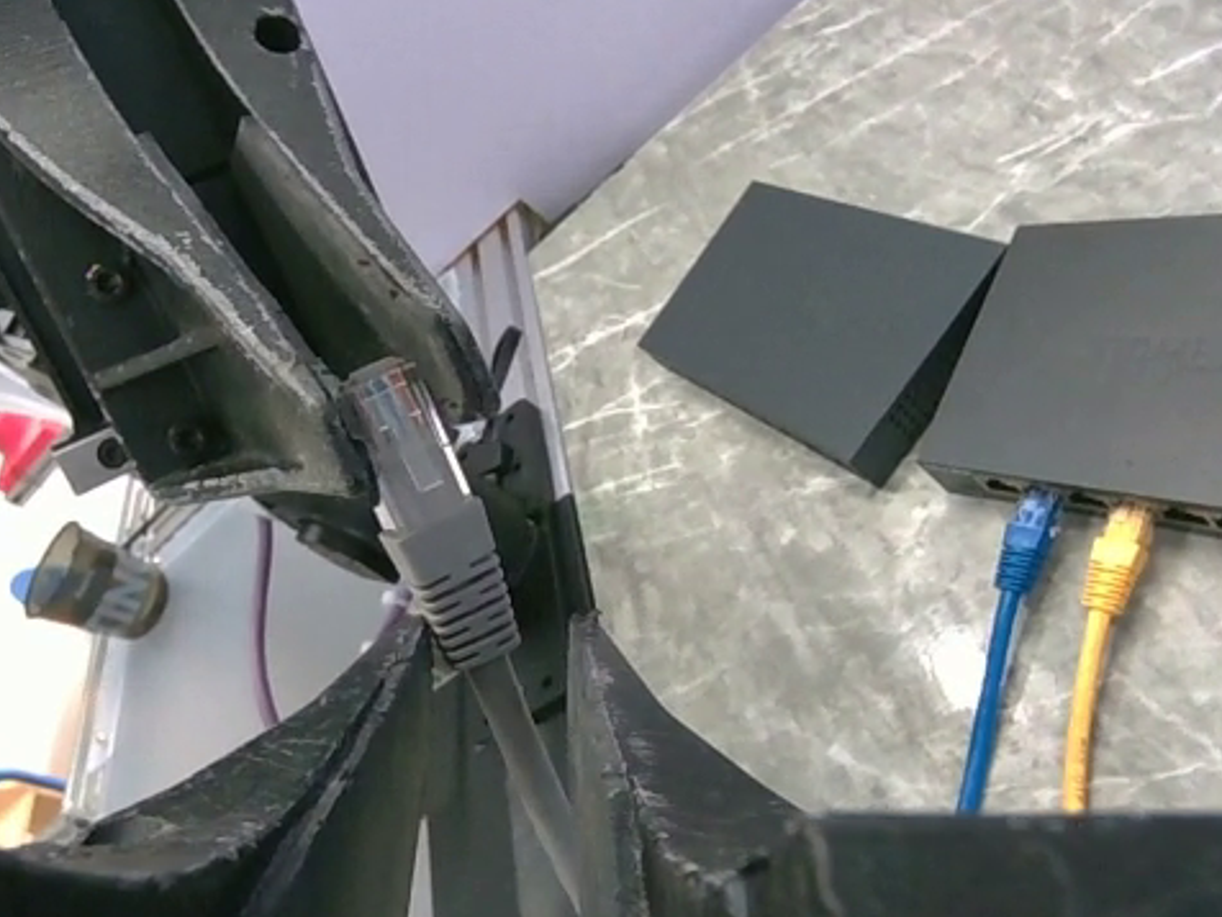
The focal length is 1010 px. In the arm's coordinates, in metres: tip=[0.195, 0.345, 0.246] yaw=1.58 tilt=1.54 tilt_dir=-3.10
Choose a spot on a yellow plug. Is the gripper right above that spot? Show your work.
Yellow plug: at (1120, 553)
Spot straight below the gripper: (496, 641)
Error right in the picture ≈ 0.048 m
Error up in the picture ≈ 0.103 m
Picture right, in the arm's axes = (cos(yaw), sin(yaw)) = (cos(1.58), sin(1.58)) = (-0.009, 1.000)
Picture up, in the arm's axes = (-sin(yaw), cos(yaw)) = (-1.000, -0.009)
Move = error right · picture right + error up · picture up = 0.048 · (-0.009, 1.000) + 0.103 · (-1.000, -0.009) = (-0.103, 0.047) m
New position = tip + move = (0.195, 0.345) + (-0.103, 0.047) = (0.092, 0.392) m
Length of the move = √((-0.103)² + 0.047²) = 0.113 m
Lined up (within 0.02 m)? 0.113 ≥ 0.02, so no
